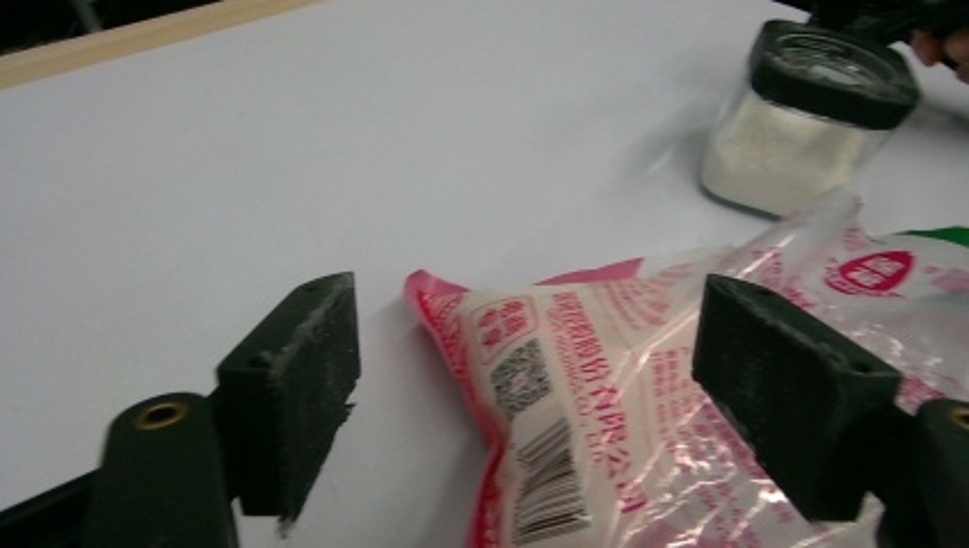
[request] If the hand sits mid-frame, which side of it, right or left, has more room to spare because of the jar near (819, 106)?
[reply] left
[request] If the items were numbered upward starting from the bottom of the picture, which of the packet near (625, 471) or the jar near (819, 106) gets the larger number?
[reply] the jar
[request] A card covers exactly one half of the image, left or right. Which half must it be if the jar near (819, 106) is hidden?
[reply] right
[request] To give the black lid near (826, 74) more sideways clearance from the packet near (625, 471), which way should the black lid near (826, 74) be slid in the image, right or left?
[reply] right
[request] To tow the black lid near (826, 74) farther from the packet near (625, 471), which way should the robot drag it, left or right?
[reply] right
